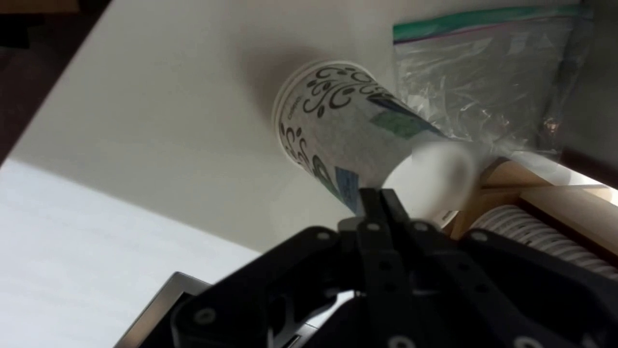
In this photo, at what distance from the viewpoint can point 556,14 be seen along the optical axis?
0.316m

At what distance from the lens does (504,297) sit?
0.279 ft

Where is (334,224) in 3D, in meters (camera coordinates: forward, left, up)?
(0.349, -0.022, -0.050)

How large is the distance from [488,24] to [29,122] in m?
0.360

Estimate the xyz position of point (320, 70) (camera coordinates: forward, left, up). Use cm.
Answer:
(25.0, -0.6, 7.3)

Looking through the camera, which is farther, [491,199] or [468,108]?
[491,199]

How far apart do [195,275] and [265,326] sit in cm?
26.6

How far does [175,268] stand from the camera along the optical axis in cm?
31.9

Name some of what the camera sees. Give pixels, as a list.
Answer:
- clear plastic bag [483,84]

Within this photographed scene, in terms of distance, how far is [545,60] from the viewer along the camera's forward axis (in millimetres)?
332

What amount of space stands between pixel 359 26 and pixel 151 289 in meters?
0.288

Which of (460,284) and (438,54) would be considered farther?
(438,54)

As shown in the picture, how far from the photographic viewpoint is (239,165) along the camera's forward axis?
0.964 ft

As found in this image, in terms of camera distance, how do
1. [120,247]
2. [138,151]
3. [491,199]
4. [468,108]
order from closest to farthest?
[138,151] → [120,247] → [468,108] → [491,199]

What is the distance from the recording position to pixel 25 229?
0.872 ft

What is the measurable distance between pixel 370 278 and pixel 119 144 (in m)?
0.235

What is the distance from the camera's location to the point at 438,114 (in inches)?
12.83

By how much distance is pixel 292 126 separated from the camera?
0.237 m
